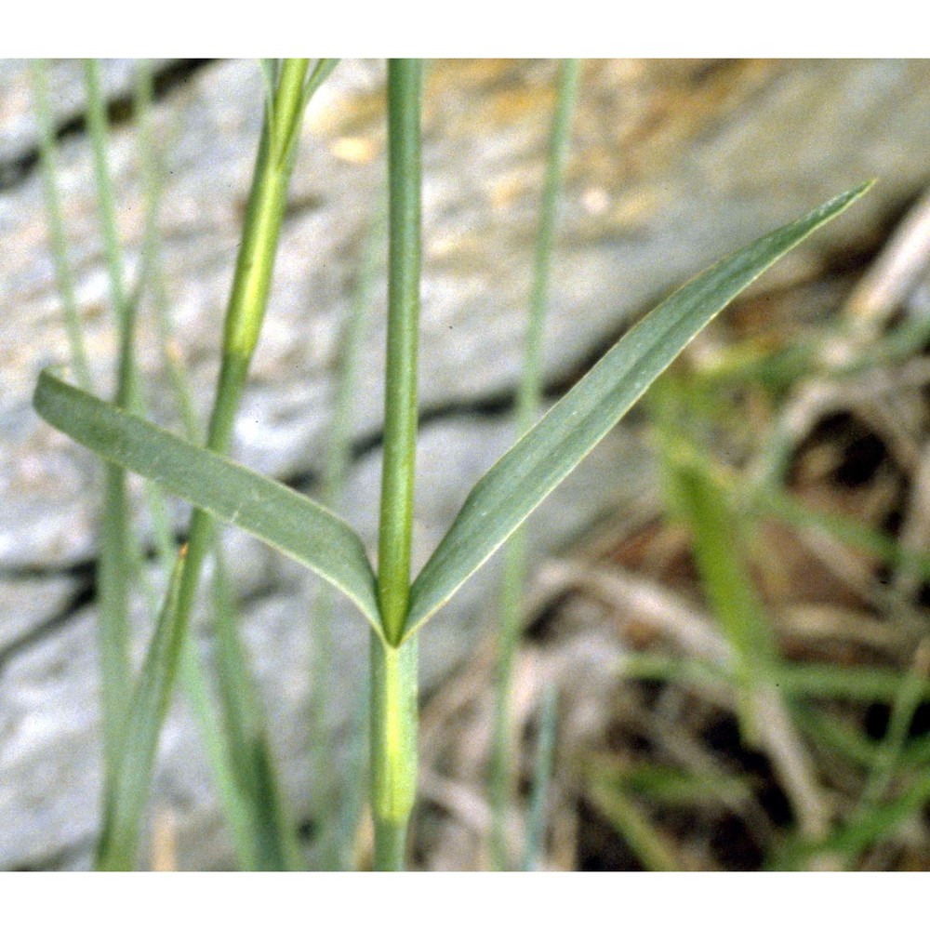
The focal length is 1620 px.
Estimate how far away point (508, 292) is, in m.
0.27
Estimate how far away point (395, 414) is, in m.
0.12
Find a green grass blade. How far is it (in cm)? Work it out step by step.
Pixel: (522, 421)
Endpoints: (494, 862), (572, 59)
Apparent size = √((572 − 494)² + (862 − 59)²) = 807 px
True size ≈ 10.1 cm
Distance = focal length × true size ÷ apparent size = 1620 × 10.1 ÷ 807 = 20.3 cm
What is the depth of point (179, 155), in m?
0.20
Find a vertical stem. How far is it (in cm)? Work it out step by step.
Pixel: (399, 484)
Endpoints: (388, 869), (405, 59)
Apparent size = √((405 − 388)² + (869 − 59)²) = 810 px
True size ≈ 6.0 cm
Distance = focal length × true size ÷ apparent size = 1620 × 6.0 ÷ 810 = 12.0 cm
